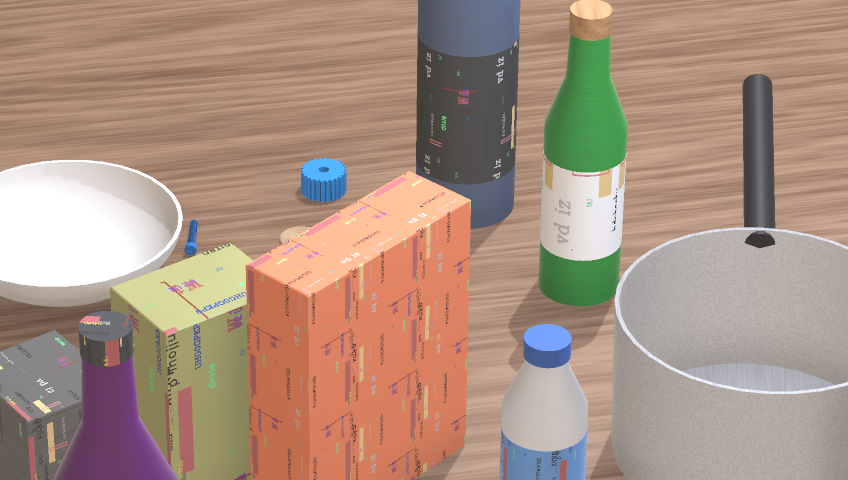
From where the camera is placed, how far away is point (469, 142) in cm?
230.2

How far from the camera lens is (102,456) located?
1716mm

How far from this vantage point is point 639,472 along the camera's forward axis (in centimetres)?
206.0

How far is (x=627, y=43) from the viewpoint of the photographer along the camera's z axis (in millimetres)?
2593

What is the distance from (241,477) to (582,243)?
0.333 metres

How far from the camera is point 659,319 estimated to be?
214.3 cm

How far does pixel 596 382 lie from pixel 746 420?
21.2 centimetres

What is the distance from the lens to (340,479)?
79.03 inches

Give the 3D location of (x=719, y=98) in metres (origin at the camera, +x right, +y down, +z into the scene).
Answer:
(0.242, -0.116, 2.517)

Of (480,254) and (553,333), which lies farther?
(480,254)

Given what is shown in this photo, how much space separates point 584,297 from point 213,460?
14.03 inches

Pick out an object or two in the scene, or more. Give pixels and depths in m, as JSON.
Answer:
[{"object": "bottle", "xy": [544, 412], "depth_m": 1.925}, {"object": "box", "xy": [362, 339], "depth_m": 1.967}]

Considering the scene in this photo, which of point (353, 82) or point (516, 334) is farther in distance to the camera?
point (353, 82)

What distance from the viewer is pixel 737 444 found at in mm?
1993

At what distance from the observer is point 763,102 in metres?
2.233

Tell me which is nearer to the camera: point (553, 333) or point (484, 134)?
point (553, 333)

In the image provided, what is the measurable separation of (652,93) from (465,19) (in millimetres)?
320

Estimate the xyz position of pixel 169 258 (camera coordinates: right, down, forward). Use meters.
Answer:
(-0.191, 0.014, 2.304)
